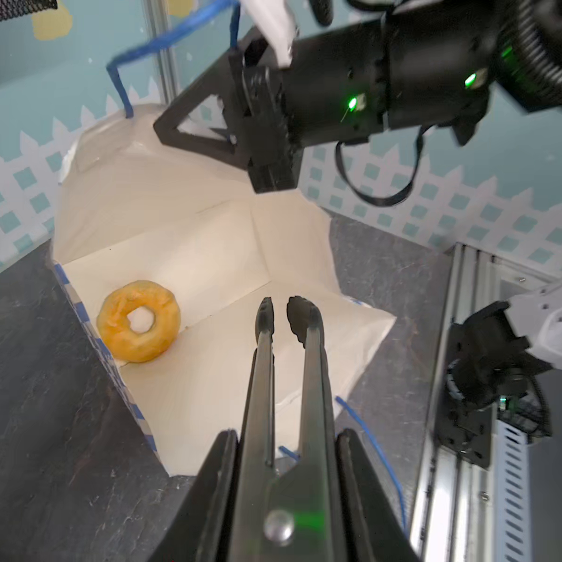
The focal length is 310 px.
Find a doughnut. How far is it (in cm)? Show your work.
Location: (136, 348)
Opposite edges: (122, 287), (157, 356)
Size in pixels = √((157 − 122)² + (356 − 287)²) = 77 px
True size ≈ 9.3 cm
Depth = focal length × true size / size in pixels = 310 × 9.3 / 77 = 37.4 cm
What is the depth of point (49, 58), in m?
0.522
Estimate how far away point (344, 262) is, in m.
0.614
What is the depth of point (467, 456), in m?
0.405
